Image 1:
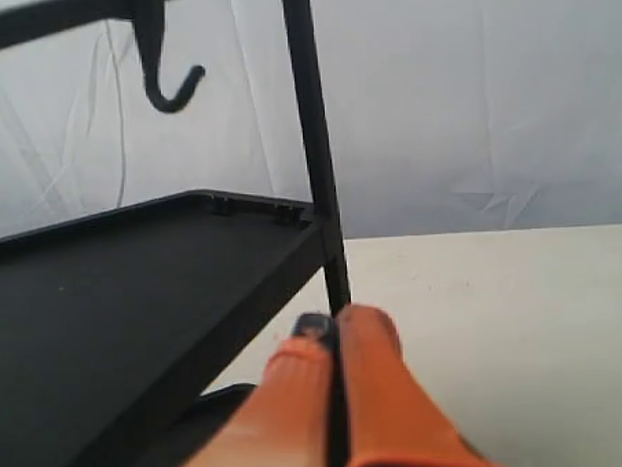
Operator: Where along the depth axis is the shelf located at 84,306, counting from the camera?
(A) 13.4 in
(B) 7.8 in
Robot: (A)
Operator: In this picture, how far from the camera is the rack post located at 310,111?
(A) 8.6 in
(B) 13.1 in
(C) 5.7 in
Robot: (B)
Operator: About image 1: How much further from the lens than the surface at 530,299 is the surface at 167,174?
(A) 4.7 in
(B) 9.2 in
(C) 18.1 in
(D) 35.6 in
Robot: (B)
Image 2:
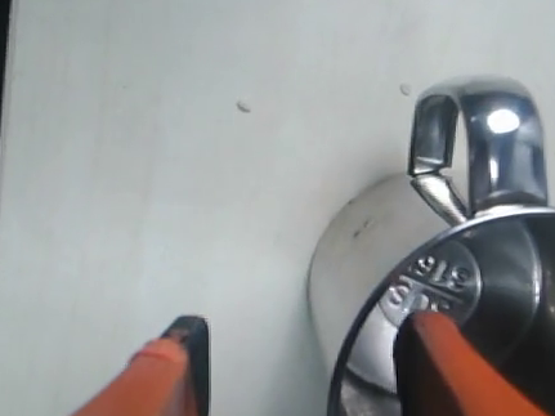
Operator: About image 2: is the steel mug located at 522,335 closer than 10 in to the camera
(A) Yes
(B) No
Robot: (A)
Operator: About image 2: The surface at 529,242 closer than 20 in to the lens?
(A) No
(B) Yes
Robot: (B)
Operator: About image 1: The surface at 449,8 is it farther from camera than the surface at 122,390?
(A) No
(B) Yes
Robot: (B)
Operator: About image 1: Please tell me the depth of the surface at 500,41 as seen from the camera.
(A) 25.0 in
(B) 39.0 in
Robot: (A)
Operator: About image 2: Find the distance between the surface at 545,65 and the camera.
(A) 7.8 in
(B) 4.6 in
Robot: (A)
